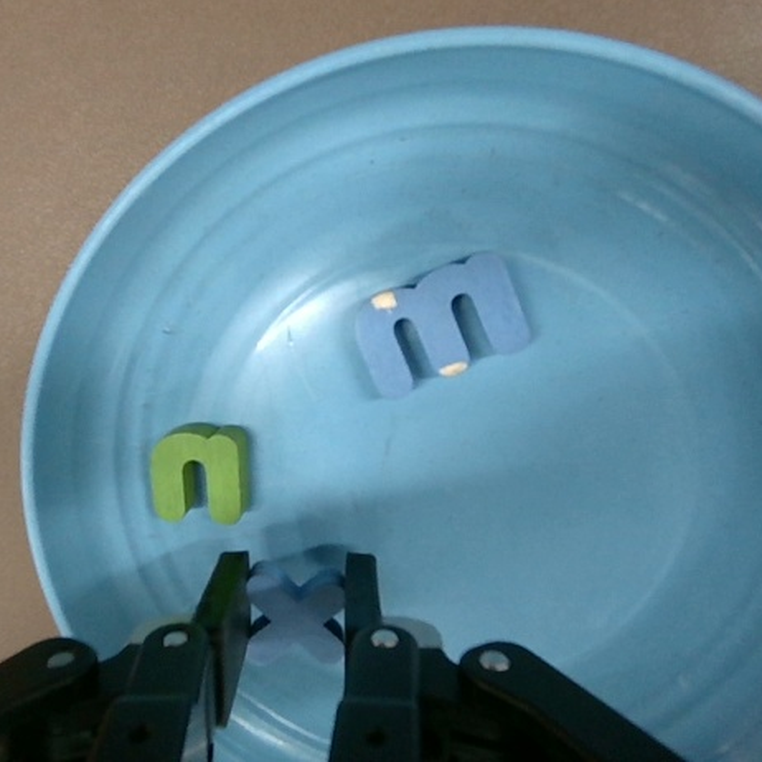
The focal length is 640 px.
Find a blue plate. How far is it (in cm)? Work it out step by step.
Pixel: (627, 515)
Opposite edges: (432, 622), (537, 31)
Size in the image = √((537 − 432)² + (622 − 31)²) = 600 px
Actual size ≈ 13.9 cm
Distance = focal length × actual size / size in the image = 640 × 13.9 / 600 = 14.8 cm
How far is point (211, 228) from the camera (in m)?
0.145
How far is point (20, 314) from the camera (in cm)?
16.8
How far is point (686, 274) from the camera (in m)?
0.141
